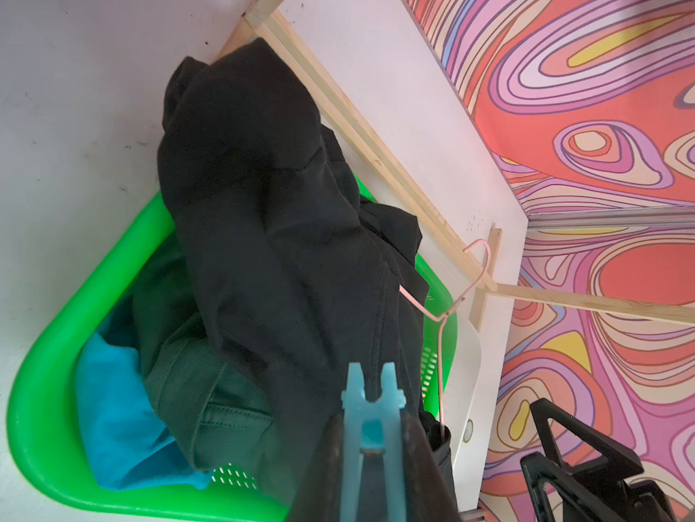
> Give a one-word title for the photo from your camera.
Laundry
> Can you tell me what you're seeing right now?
I see a plastic basket of clothes beside a wooden frame and a wall with a swirling pattern, with a clothespin-like object in front of me.
> Which one's nearer, point (664, 88) or point (246, 212)?
point (246, 212)
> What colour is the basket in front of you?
The basket is bright green.
> How far away from the viewer does the light blue clothespin seen at (373, 414) sit? Use cm.
approximately 8.9 centimeters
